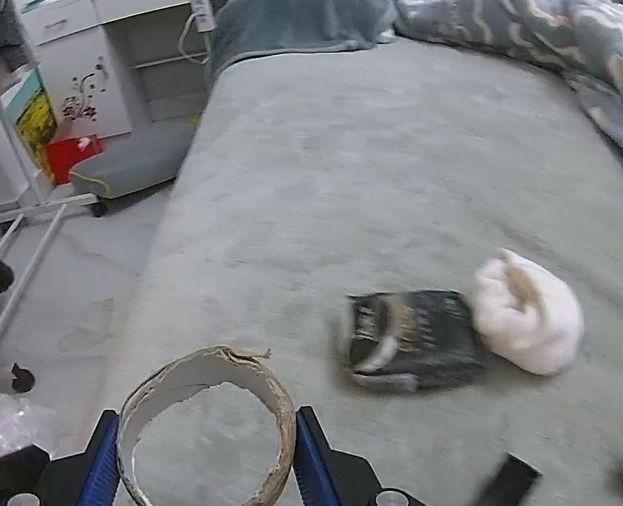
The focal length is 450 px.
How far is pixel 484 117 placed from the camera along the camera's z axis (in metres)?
0.515

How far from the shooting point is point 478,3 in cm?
74.2

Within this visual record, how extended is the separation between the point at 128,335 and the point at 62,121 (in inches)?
60.47

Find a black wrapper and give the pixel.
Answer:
[414, 339]

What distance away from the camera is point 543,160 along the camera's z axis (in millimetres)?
423

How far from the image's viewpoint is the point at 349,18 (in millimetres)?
864

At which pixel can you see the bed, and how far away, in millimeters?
(351, 190), 374 millimeters

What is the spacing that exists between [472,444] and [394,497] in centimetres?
13.5

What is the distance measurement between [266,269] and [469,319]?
0.455 feet

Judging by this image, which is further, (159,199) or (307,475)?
(159,199)

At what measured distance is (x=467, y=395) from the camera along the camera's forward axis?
21.0 centimetres

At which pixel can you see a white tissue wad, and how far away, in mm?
(528, 321), 200 mm

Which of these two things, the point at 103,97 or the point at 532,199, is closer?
the point at 532,199

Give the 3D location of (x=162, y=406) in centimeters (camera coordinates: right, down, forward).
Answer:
(-4.0, 4.2, 11.2)

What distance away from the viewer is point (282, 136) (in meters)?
0.481

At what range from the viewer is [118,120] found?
151.3 cm

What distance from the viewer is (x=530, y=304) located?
0.206 metres

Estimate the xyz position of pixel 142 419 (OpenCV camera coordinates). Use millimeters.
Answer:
(-45, 45, 107)

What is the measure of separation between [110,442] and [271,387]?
4.4 centimetres

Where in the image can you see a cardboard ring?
(208, 444)

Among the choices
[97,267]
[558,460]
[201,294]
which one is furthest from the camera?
[97,267]
